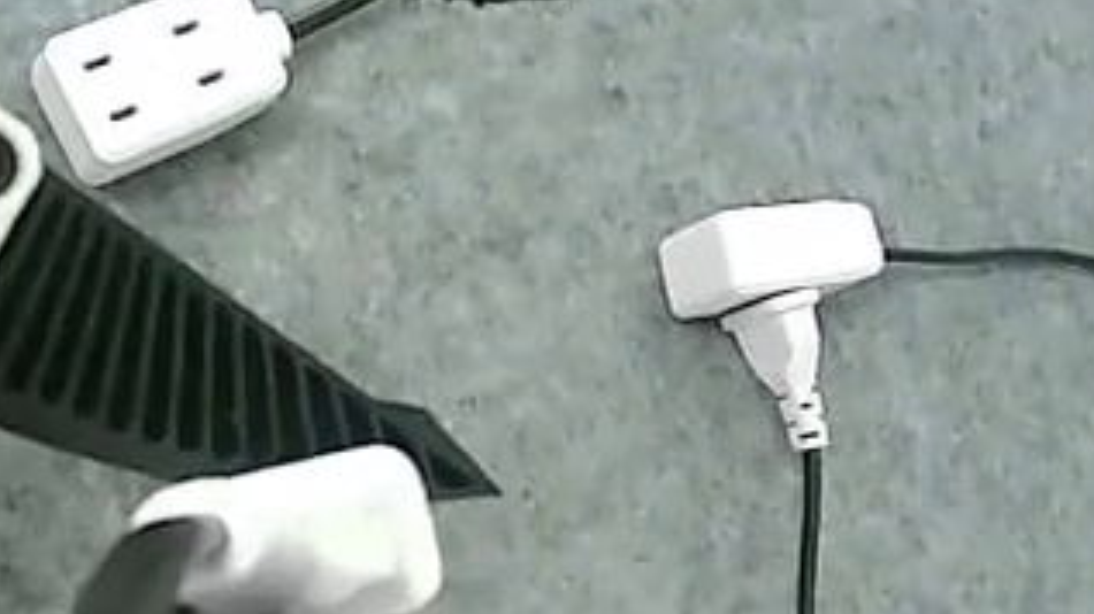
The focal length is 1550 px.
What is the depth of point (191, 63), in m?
0.331
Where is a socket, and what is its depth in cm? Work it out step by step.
Pixel: (163, 74)
Endpoints: (51, 123), (285, 22)
Span in the image = sqrt((285 - 51)**2 + (123 - 22)**2) = 255 px
Real span ~ 5.8 cm
Depth = focal length * real span / span in the image = 1550 * 5.8 / 255 = 35.3 cm
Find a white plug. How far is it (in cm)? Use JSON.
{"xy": [308, 543], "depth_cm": 11.9}
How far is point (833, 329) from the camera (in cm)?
40.6
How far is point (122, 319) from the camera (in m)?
0.134
